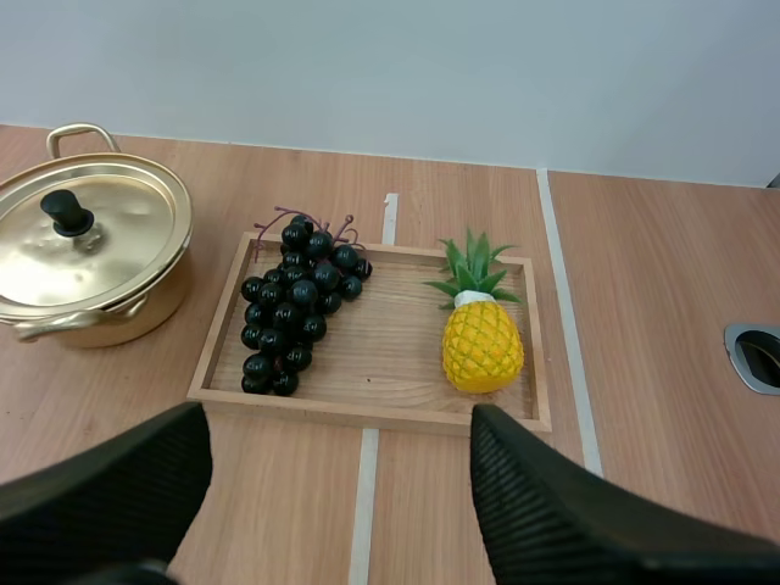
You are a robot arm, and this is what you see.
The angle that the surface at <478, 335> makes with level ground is 17 degrees.
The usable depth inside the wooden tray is 0.6 in.
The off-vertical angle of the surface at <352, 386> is 90 degrees.
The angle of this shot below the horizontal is 55 degrees.
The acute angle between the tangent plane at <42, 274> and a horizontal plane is 7 degrees.
